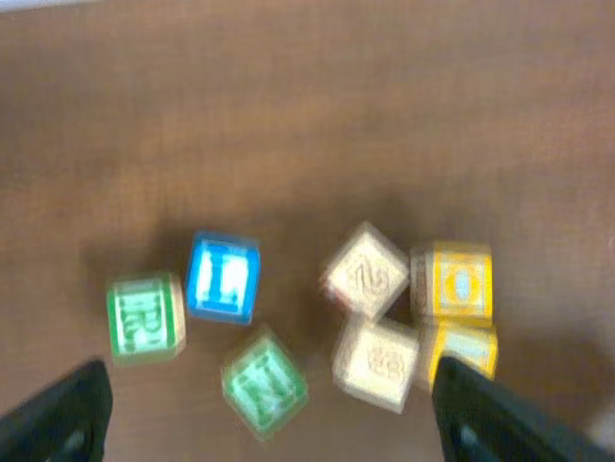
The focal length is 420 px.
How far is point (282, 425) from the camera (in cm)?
22.0
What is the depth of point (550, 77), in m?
0.26
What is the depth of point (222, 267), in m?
0.20
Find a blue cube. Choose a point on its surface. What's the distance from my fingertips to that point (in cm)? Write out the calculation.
Where the fingertips would meet: at (270, 379), depth ≈ 9.5 cm
Blue cube: at (221, 275), depth ≈ 19.9 cm
Forward = object depth − fingertip depth = 19.9 − 9.5 = 10.4 cm
Right of the fingertips ≈ -2.5 cm
Down from the fingertips ≈ -1.3 cm
Total distance = √(forward² + right² + down²) = √(10.4² + (-2.5)² + (-1.3)²) = 10.8 cm
